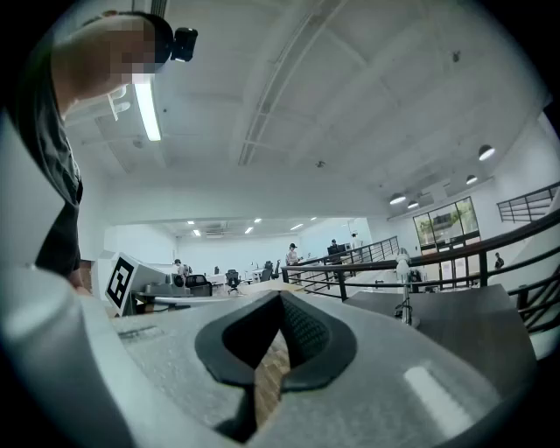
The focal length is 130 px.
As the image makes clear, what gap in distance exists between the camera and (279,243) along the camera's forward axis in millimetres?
7121

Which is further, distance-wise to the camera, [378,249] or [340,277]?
[378,249]

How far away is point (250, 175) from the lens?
111.82 inches

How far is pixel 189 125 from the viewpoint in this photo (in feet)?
5.588

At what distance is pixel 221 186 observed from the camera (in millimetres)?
2556

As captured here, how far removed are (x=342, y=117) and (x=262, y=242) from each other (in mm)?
6169

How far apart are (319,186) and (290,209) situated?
1.257 m

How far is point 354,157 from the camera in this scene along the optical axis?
331.8 cm

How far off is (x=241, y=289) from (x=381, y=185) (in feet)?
20.485

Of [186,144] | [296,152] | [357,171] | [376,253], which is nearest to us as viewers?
[186,144]

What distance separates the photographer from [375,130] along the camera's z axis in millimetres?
2409

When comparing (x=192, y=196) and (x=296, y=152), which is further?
(x=296, y=152)

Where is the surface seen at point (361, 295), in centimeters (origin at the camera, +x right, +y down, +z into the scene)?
(73.9, 65.7, 102.2)

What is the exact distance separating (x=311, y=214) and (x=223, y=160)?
2513 millimetres

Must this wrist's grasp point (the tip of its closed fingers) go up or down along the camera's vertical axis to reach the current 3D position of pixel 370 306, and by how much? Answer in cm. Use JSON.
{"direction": "down", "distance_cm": 56.3}

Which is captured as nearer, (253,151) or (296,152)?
(253,151)

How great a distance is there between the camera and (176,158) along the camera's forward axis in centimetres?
225.9

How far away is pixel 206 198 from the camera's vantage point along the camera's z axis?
7.885 ft

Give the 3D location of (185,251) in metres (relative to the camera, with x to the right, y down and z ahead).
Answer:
(-4.570, 1.308, 5.426)

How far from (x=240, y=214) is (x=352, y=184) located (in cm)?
399.6

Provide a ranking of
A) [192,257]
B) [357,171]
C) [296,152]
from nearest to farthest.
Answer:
[296,152] → [357,171] → [192,257]

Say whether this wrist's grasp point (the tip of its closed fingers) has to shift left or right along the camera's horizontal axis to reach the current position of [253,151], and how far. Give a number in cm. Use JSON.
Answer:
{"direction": "left", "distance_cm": 56.4}

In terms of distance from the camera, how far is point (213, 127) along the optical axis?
1.870 meters

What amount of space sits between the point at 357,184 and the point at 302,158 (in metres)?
2.642

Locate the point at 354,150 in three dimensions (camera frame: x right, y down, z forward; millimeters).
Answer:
(1999, -2031, 3064)

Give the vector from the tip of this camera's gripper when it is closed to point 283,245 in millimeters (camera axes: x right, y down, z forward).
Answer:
(79, 1105, 6987)

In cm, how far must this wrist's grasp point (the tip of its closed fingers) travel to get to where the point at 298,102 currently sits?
276.6
